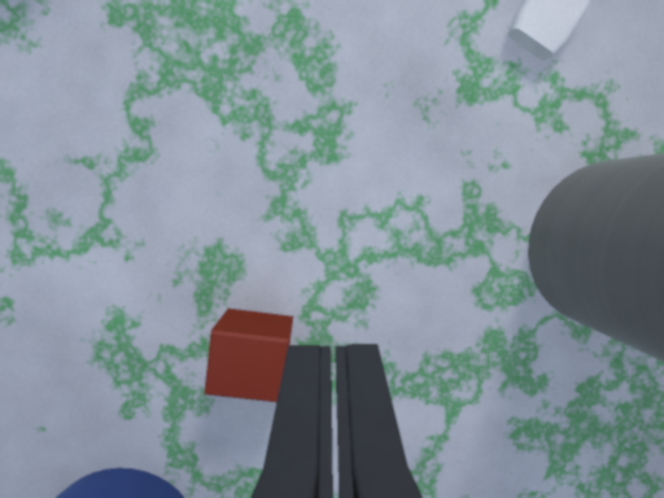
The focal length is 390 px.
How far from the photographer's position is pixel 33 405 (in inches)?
6.09

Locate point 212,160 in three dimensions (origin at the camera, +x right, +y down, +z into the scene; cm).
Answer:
(-4.5, -3.3, 14.6)

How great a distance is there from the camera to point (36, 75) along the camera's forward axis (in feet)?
0.458

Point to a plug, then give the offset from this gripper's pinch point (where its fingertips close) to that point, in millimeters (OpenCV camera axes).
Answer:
(546, 25), offset (76, -104, 50)

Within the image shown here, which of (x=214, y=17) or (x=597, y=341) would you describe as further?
(x=597, y=341)

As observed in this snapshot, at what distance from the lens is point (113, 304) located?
0.151 metres

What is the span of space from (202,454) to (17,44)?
0.169 m

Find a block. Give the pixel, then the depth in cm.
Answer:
(248,354), 12.8 cm

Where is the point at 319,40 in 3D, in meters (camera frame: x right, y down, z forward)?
(-0.005, -0.076, 0.143)

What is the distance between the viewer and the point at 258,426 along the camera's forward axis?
0.161 m

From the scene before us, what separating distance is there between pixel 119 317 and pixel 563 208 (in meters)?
0.171

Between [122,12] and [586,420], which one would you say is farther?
[586,420]

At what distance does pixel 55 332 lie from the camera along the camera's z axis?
152 millimetres

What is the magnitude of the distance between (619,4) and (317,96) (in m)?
0.119

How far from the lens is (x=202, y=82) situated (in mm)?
143

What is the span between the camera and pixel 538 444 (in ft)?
0.551

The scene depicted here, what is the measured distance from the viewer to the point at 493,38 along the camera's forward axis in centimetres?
14.6

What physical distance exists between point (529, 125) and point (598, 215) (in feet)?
0.157

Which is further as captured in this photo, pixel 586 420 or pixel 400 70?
pixel 586 420
